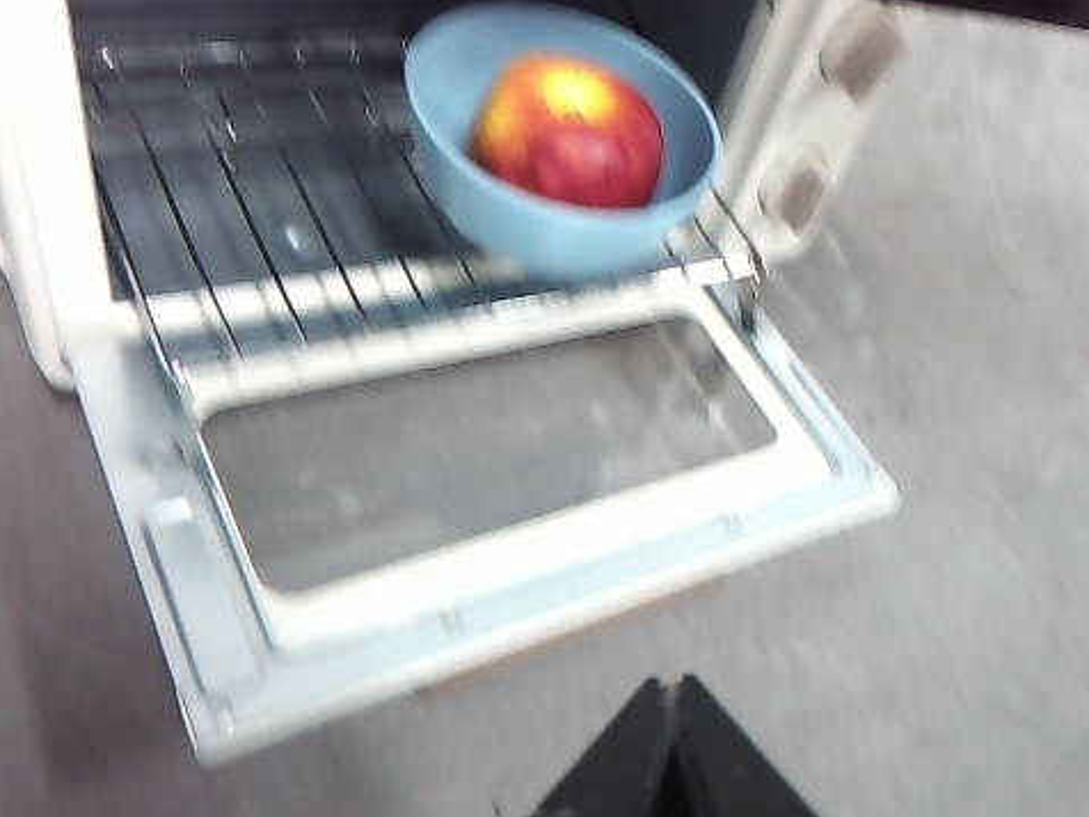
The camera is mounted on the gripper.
what depth is the apple at
a) 8.7 centimeters
b) 18.1 centimeters
c) 37.3 centimeters
c)

please estimate depth for the blue bowl
a) 37.8 centimeters
b) 19.0 centimeters
c) 26.8 centimeters
a)

Please work out how wide the blue bowl is.
a) 11.7 centimeters
b) 18.2 centimeters
a)

